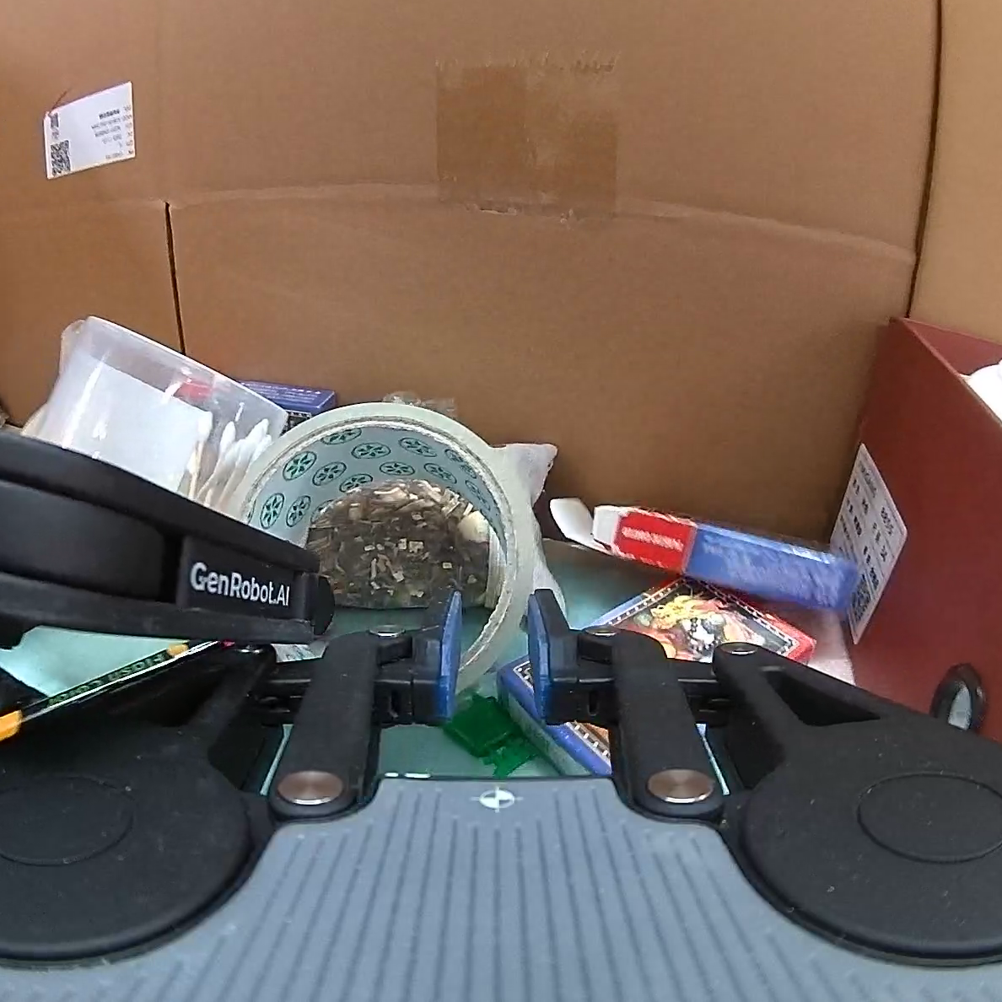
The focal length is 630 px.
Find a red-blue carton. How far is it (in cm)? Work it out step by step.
Position in the image: (724, 552)
Opposite edges: (695, 579), (709, 522)
Apparent size = sqrt((709 - 695)**2 + (579 - 522)**2) = 59 px
Actual size ~ 2.0 cm
Depth = focal length * actual size / apparent size = 630 * 2.0 / 59 = 21.4 cm
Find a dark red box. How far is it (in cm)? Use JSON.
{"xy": [986, 547], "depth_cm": 11.7}
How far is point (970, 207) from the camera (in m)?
0.185
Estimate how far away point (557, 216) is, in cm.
23.1
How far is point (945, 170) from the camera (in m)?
0.182
